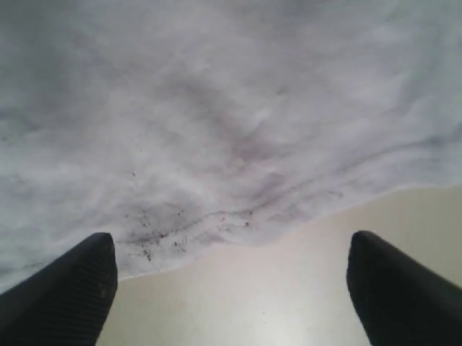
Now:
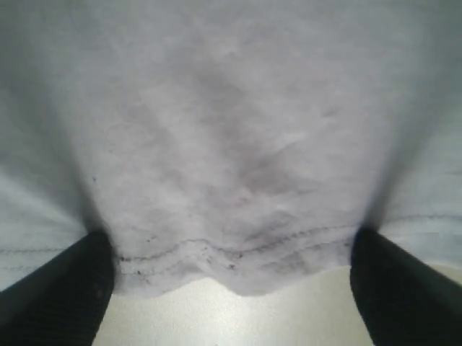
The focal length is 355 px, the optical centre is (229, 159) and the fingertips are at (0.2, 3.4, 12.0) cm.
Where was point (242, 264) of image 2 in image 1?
[254, 219]
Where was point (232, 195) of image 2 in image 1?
[232, 166]
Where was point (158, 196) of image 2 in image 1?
[179, 180]
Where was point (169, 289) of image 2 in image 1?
[201, 256]
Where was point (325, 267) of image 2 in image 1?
[319, 213]
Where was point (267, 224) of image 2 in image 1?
[265, 185]
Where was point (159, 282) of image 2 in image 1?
[192, 250]
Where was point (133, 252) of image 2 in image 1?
[169, 226]
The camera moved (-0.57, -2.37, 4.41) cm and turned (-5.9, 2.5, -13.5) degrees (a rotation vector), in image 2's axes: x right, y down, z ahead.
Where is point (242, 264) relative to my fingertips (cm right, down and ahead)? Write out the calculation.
Match in image 1: (254, 219)
Lens distortion: small
Without the rotation = (254, 219) rotated by (5.9, -2.5, 13.5) degrees = (228, 184)
Disparity in y = 184 - 264 = -80 px
Pixels from centre = 184 - 159 = 25 px
Depth = (focal length * move down - pixels from centre * move ahead) / disparity = (355 * (-2.37) - 25 * 4.41) / (-80) = (-841.35 - 110.25) / (-80) = -951.6 / (-80) = 11.9 cm
Right of the camera = (x - centre x) * depth / focal length = (242 - 229) * 11.9 / 355 = 0.4 cm
Down from the camera = (y - centre y) * depth / focal length = (264 - 159) * 11.9 / 355 = 3.5 cm
Offset = (right, down, depth) - fingertips = (0.4, 3.5, 11.9) - (0.2, 3.4, 12.0) = (0.2, 0.1, -0.1) cm
Would closing now pinch that exact spot? yes
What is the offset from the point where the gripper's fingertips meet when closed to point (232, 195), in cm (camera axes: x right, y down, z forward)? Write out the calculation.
Match in image 1: (232, 166)
Lens distortion: small
Without the rotation = (232, 166) rotated by (5.9, -2.5, 13.5) degrees = (219, 128)
Disparity in y = 128 - 195 = -67 px
Pixels from centre = 128 - 159 = -31 px
Depth = (focal length * move down - pixels from centre * move ahead) / disparity = (355 * (-2.37) - (-31) * 4.41) / (-67) = (-841.35 - (-136.71)) / (-67) = -704.64 / (-67) = 10.5 cm
Right of the camera = (x - centre x) * depth / focal length = (232 - 229) * 10.5 / 355 = 0.1 cm
Down from the camera = (y - centre y) * depth / focal length = (195 - 159) * 10.5 / 355 = 1.1 cm
Offset = (right, down, depth) - fingertips = (0.1, 1.1, 10.5) - (0.2, 3.4, 12.0) = (-0.1, -2.3, -1.5) cm
Would closing now pinch that exact spot? no
